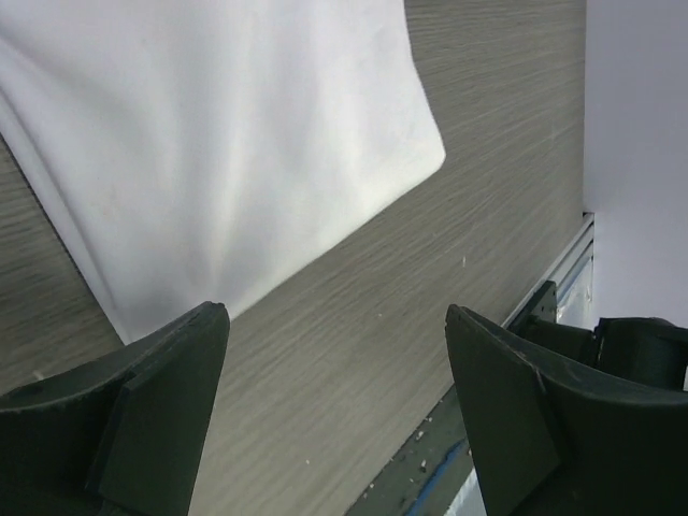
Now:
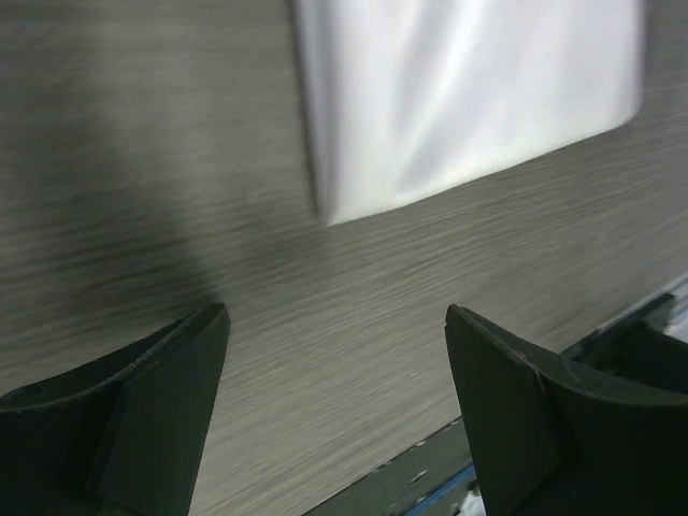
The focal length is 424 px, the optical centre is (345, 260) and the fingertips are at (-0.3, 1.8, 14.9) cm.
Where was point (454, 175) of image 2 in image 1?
[268, 281]
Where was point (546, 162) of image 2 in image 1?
[378, 221]
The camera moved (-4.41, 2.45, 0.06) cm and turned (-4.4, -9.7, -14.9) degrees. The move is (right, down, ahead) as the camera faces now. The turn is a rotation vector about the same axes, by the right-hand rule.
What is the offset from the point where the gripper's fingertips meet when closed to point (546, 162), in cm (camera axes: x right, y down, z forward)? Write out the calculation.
In image 1: (378, 221)
Lens distortion: small
Corrected for the turn = (378, 221) rotated by (4.4, 9.7, 14.9) degrees = (466, 206)
Shift in x = 466 - 546 = -80 px
Pixels from centre = 466 - 345 = 121 px
Depth = (focal length * move right - pixels from centre * move ahead) / shift = (424 * (-4.41) - 121 * 0.06) / (-80) = (-1869.84 - 7.26) / (-80) = -1877.1 / (-80) = 23.5 cm
Right of the camera ~ 11.3 cm
Down from the camera ~ -5.5 cm
Offset = (right, down, depth) - fingertips = (11.3, -5.5, 23.5) - (-0.3, 1.8, 14.9) = (11.6, -7.3, 8.6) cm
Between the fingers? no
